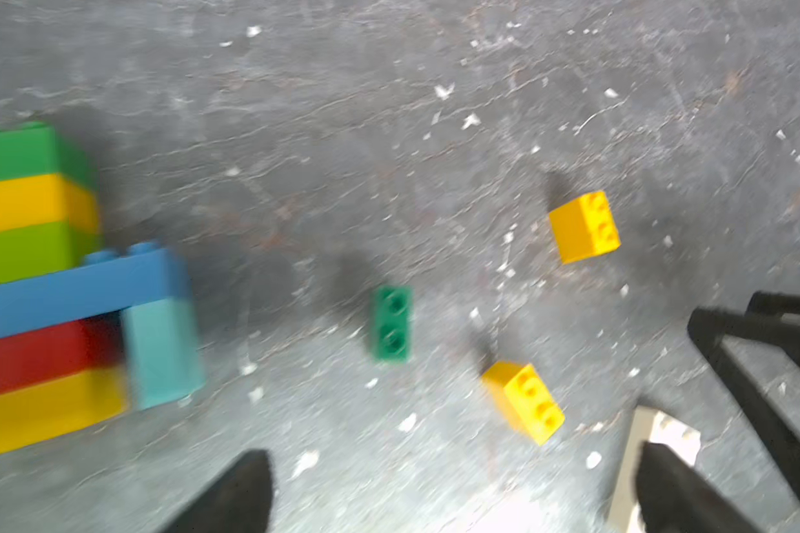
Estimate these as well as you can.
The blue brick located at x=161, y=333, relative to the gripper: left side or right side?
The blue brick located at x=161, y=333? left.
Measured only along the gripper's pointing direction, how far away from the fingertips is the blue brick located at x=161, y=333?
7.7 cm.
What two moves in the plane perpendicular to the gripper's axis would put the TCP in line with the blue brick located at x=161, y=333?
Move the gripper 11.9 cm left and 2.6 cm down.
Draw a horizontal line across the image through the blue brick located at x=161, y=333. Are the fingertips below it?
Yes.
